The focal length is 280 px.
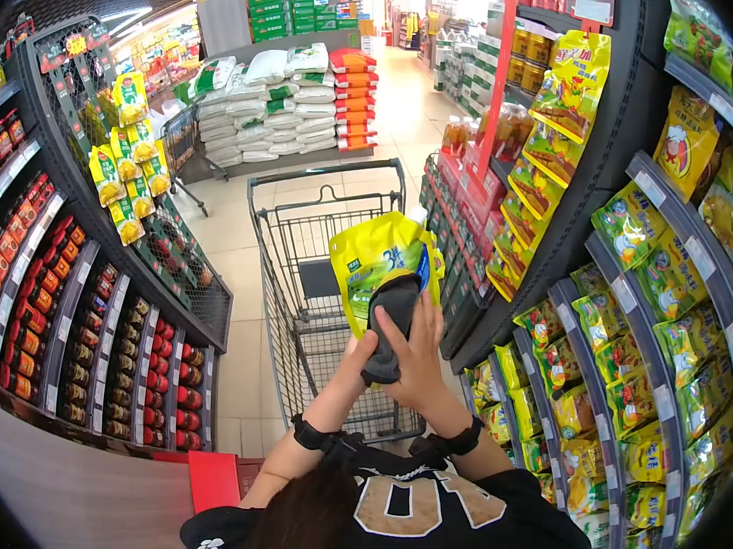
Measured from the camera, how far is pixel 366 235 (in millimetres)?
301

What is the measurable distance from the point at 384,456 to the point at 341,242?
2.001ft

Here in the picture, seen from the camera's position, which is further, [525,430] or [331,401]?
[525,430]

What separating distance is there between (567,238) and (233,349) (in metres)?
1.666

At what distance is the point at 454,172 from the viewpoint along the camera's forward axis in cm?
113.7

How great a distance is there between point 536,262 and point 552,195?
7.66 inches

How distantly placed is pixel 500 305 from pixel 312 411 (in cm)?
74.2

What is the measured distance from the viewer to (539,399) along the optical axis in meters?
0.705

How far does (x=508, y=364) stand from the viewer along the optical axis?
96.8cm

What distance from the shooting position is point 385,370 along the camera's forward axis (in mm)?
285

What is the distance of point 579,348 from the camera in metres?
0.545

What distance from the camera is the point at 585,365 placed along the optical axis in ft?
1.699

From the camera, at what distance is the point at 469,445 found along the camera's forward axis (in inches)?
12.33

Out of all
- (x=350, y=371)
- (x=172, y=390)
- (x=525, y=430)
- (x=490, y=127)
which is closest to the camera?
(x=350, y=371)

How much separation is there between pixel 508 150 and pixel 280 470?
981 millimetres

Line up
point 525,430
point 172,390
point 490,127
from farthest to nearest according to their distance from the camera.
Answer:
point 172,390
point 525,430
point 490,127

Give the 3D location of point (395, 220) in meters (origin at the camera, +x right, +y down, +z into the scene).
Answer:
(0.034, -0.063, 0.324)

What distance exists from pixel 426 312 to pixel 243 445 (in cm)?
138.0

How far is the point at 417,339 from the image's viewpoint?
32.0 cm

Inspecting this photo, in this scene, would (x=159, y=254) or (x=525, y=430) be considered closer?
(x=525, y=430)

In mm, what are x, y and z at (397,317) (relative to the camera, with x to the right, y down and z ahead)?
(34, 46, 301)

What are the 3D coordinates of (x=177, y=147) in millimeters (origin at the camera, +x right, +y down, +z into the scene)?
(-1558, -1023, 1753)
